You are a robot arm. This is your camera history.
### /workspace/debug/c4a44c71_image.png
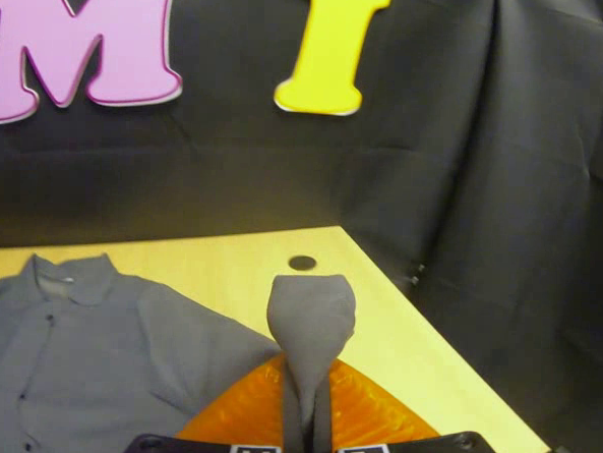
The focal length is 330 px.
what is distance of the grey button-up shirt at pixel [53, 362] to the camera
The depth is 28.5 centimeters.
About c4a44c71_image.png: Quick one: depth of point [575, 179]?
45.9 centimeters or so.
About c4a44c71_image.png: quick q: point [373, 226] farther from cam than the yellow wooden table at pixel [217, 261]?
Yes.
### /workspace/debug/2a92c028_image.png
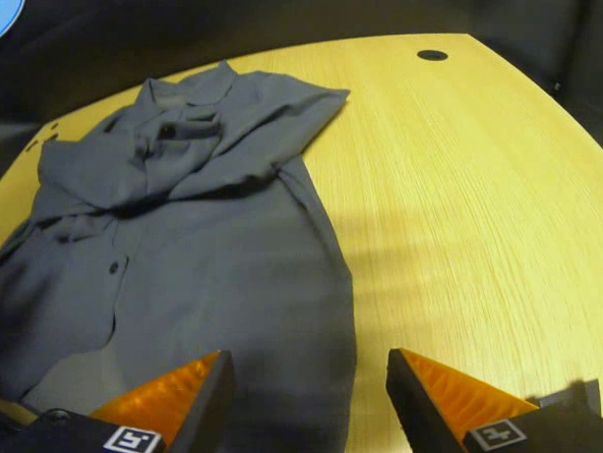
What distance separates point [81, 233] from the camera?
Estimated at 32.2 centimeters.
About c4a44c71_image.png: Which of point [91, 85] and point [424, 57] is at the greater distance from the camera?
It's point [424, 57].
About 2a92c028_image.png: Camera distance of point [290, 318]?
It's about 23.0 centimeters away.
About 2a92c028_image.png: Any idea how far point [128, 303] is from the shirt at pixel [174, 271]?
About 5.8 centimeters.
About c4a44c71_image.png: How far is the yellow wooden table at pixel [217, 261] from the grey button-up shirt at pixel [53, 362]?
Approximately 36.6 centimeters.
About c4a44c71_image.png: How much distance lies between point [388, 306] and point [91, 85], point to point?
Somewhere around 61.7 centimeters.
